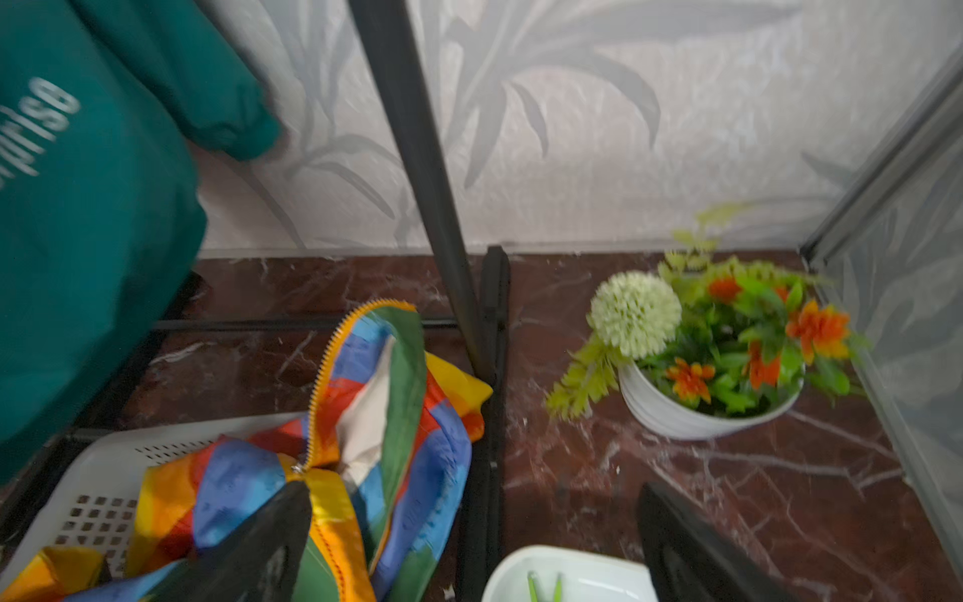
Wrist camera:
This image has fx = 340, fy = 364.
Q: Approach-axis distance from fingertips to the teal jacket, please. I need it in m. Just the number.
A: 0.247
Q: For alignment with the teal jacket, would you move the gripper left or right?
A: left
